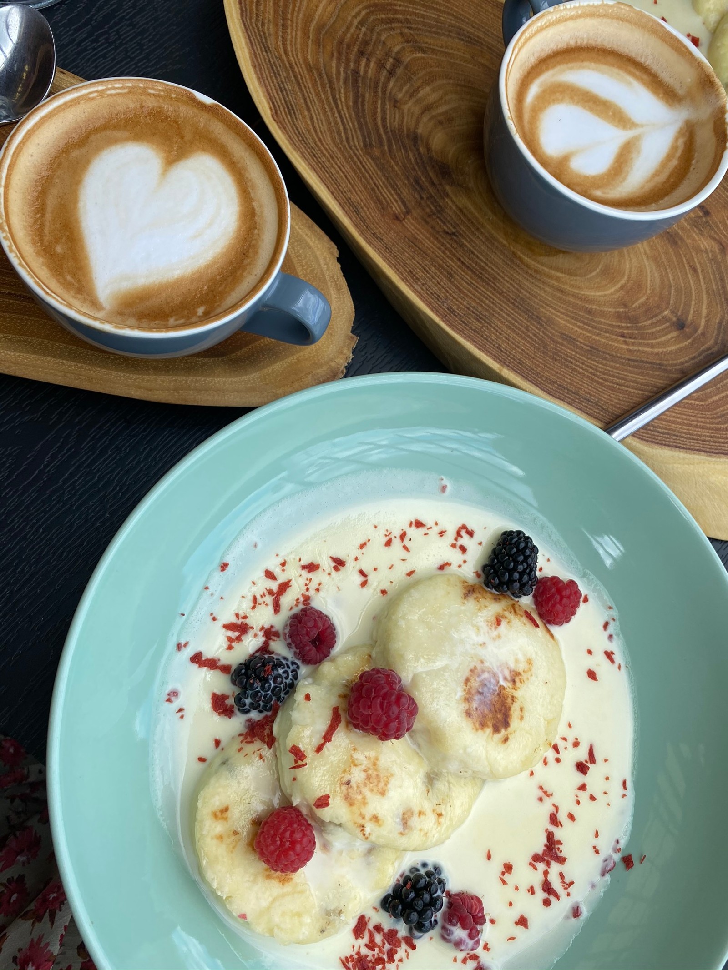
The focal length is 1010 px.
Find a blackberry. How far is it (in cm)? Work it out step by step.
Location: (417, 898)
Edge pixels: (410, 930), (429, 863)
Span in the image = √((429 - 410)² + (930 - 863)²) = 70 px
Real span ≈ 2.3 cm
Distance = focal length · real span / span in the image = 1010 · 2.3 / 70 = 33.2 cm
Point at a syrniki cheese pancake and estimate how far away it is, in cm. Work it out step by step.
Location: (363, 767)
Edge pixels: (287, 701), (445, 839)
Span in the image = √((445 - 287)² + (839 - 701)²) = 210 px
Real span ≈ 7.0 cm
Distance = focal length · real span / span in the image = 1010 · 7.0 / 210 = 33.7 cm
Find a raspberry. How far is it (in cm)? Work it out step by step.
Location: (285, 840)
Edge pixels: (280, 871), (292, 806)
Span in the image = √((292 - 280)² + (871 - 806)²) = 66 px
Real span ≈ 2.1 cm
Distance = focal length · real span / span in the image = 1010 · 2.1 / 66 = 32.1 cm
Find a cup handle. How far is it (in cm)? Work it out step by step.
Location: (291, 312)
Edge pixels: (244, 324), (330, 307)
Span in the image = √((330 - 244)² + (324 - 307)²) = 88 px
Real span ≈ 3.0 cm
Distance = focal length · real span / span in the image = 1010 · 3.0 / 88 = 34.4 cm
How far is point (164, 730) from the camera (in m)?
0.340
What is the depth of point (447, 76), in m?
0.403
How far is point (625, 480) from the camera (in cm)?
36.6
